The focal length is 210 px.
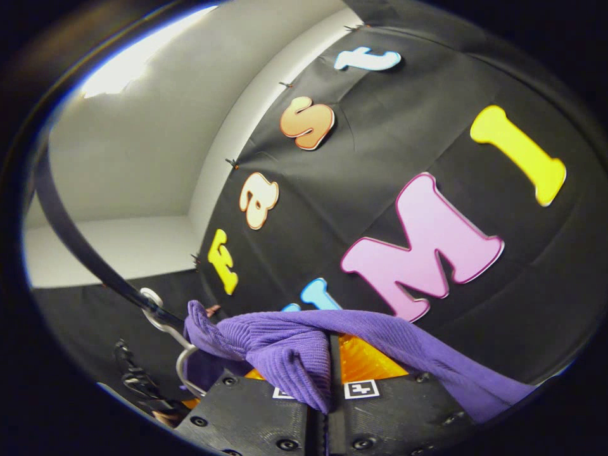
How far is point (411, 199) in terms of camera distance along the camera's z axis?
1.357 ft

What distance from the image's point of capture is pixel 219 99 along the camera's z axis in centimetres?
149.2

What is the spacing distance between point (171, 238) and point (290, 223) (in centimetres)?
192.9

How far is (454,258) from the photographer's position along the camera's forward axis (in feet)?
1.124

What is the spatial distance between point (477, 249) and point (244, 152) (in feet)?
3.212

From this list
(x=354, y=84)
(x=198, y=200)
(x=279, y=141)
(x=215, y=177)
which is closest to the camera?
(x=354, y=84)

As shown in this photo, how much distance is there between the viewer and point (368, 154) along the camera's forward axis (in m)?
0.491

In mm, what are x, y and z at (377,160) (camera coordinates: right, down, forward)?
(187, -200, 474)

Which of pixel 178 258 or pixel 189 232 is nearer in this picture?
pixel 178 258

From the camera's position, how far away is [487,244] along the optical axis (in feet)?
0.961

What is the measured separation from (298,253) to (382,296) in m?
0.295

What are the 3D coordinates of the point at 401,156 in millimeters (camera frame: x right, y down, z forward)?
(236, -204, 433)

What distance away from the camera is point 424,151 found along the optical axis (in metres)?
0.394

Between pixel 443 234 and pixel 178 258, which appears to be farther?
pixel 178 258

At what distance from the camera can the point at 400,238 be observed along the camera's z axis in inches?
16.84

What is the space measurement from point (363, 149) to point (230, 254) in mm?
751

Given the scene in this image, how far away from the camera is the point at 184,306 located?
97.9cm

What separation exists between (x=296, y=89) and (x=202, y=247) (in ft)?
3.568

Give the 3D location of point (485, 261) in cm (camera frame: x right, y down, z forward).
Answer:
(37.8, 7.9, 29.3)

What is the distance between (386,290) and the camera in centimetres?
43.8

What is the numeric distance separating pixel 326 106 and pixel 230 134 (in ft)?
4.629

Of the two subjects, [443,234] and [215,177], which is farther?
[215,177]

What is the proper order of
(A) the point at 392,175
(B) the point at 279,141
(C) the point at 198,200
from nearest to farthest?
(A) the point at 392,175, (B) the point at 279,141, (C) the point at 198,200
